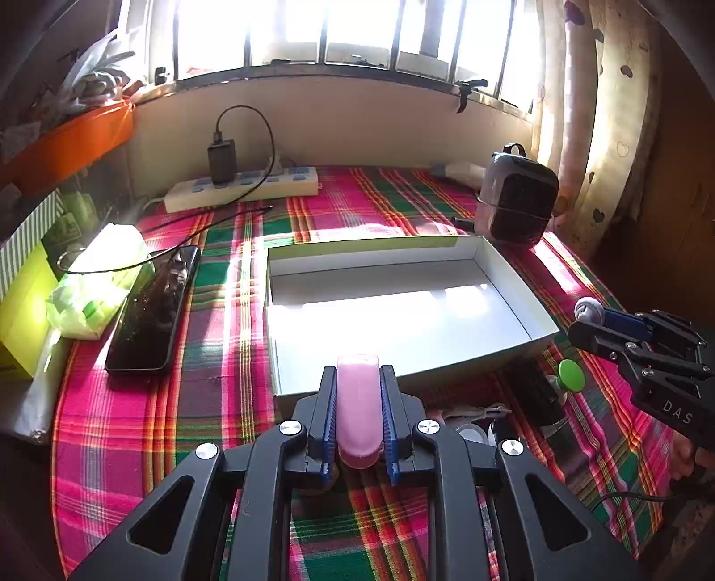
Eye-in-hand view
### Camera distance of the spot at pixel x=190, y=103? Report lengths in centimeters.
about 32.9 centimeters

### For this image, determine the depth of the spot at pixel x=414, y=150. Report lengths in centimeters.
about 52.2 centimeters

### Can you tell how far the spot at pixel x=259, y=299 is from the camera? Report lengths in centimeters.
about 23.9 centimeters

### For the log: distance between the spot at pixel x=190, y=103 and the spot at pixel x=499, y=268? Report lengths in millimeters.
about 564 millimeters

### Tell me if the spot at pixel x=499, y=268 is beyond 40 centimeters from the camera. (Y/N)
N

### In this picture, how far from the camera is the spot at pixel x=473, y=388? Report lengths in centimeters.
about 19.6 centimeters

